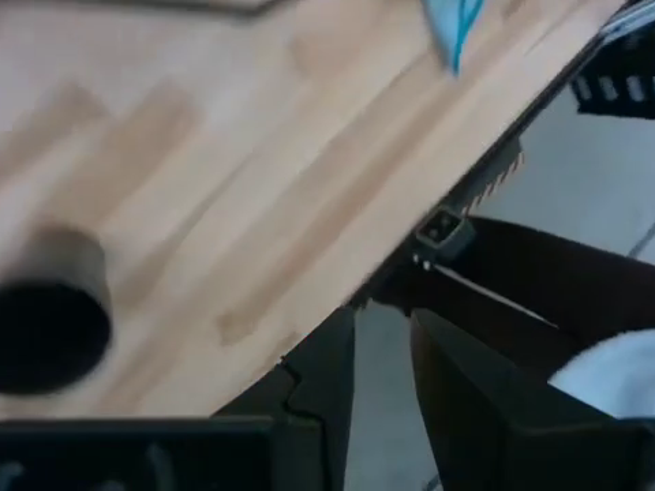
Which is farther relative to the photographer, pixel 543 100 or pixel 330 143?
pixel 543 100

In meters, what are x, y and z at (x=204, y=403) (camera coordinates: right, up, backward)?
(-0.126, -0.162, -0.455)

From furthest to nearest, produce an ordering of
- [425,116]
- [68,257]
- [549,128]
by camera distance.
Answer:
1. [549,128]
2. [425,116]
3. [68,257]

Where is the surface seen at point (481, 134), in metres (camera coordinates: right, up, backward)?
(0.171, 0.123, -0.484)

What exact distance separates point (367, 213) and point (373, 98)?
0.372 ft

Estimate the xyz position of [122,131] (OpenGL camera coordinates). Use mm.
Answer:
(-159, 89, -349)

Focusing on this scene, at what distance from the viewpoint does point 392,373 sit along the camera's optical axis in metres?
1.72

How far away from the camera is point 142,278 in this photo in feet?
1.28

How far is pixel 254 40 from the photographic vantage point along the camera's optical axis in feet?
1.19

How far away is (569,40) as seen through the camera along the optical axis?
49.4 centimetres

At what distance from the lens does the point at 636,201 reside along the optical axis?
185.7 cm

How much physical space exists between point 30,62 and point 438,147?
361mm

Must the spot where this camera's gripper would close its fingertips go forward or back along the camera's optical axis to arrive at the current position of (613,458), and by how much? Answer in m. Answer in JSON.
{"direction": "back", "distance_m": 0.073}

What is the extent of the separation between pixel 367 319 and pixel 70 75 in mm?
1351

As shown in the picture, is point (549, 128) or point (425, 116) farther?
point (549, 128)

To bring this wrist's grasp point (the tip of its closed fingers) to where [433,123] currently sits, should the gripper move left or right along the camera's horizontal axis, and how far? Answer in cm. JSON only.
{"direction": "right", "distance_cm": 9.6}

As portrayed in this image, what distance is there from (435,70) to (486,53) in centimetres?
6.5

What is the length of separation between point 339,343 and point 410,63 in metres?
0.40

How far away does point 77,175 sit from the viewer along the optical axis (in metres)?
0.35

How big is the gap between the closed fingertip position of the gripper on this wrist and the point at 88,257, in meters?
0.28

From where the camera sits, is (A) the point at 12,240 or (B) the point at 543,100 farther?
(B) the point at 543,100

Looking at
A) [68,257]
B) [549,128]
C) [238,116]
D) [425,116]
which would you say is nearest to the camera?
[68,257]

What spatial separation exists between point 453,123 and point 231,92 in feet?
0.77

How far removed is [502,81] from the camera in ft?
1.56

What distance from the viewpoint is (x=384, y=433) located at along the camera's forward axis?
5.946 feet

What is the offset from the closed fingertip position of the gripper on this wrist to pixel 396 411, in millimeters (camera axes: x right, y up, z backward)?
(271, -662, -1690)

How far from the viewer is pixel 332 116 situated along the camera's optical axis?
411mm
